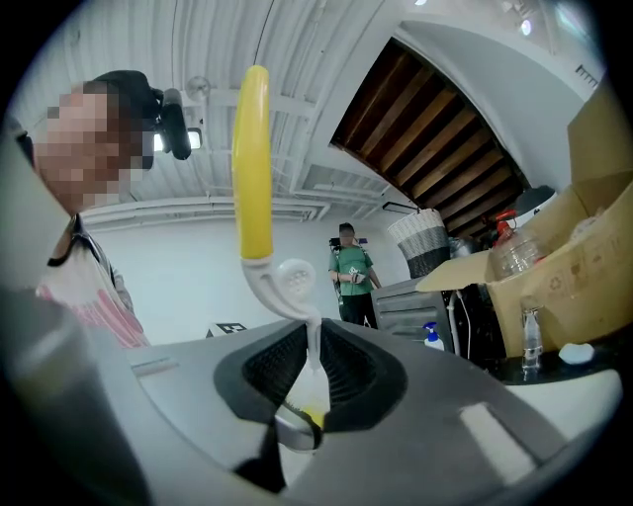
Q: Report the depth value at the spot at x=208, y=147.
A: 1.17 meters.
Q: Tell me: the spot at x=426, y=217 or the spot at x=408, y=210, which is nearer the camera?
A: The spot at x=426, y=217.
Q: The spot at x=415, y=237 and the spot at x=208, y=147: distance?
A: 2.03 meters.
Q: Say the depth of the spot at x=361, y=195.
A: 2.41 meters.
Q: depth check: the spot at x=415, y=237 vs the spot at x=210, y=254, which is farther
A: The spot at x=210, y=254.
Q: Measure the spot at x=426, y=217 to the spot at x=408, y=210, straight line.
A: 2.59 meters.
